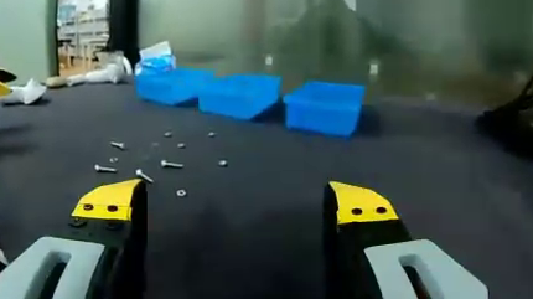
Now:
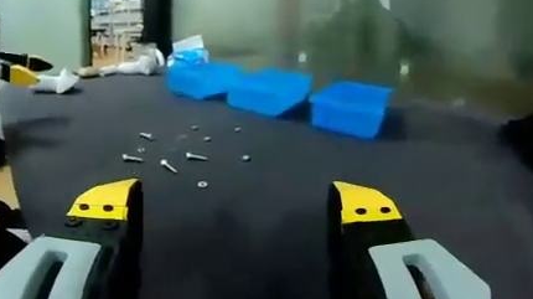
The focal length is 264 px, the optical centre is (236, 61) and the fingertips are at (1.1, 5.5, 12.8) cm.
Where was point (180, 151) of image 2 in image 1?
[154, 159]
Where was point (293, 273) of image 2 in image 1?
[288, 275]
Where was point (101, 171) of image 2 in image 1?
[74, 184]
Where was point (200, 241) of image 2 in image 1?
[186, 251]
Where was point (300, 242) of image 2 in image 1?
[291, 243]
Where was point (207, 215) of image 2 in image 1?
[190, 222]
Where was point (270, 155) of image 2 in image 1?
[247, 159]
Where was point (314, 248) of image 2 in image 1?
[309, 249]
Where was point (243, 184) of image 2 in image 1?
[223, 189]
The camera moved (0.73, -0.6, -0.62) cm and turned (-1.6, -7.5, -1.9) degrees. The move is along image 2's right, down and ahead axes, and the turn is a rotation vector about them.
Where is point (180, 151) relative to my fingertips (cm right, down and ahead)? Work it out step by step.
Same point in image 1: (154, 159)
Lens distortion: too large to triangulate
Depth ~ 32.7 cm
Right of the camera ~ -7.3 cm
Down from the camera ~ 11.8 cm
Offset = (right, down, depth) - fingertips = (-7.3, 11.8, 32.7) - (1.1, 5.5, 12.8) = (-8.4, 6.3, 19.9) cm
If I closed now, would that point be between the fingertips? no
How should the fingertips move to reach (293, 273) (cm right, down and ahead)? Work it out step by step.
Same point in image 1: (288, 275)
Lens distortion: too large to triangulate
Depth ~ 13.7 cm
Right of the camera ~ 4.0 cm
Down from the camera ~ 14.9 cm
Offset = (right, down, depth) - fingertips = (4.0, 14.9, 13.7) - (1.1, 5.5, 12.8) = (2.9, 9.4, 0.9) cm
If I closed now, would that point be between the fingertips? no
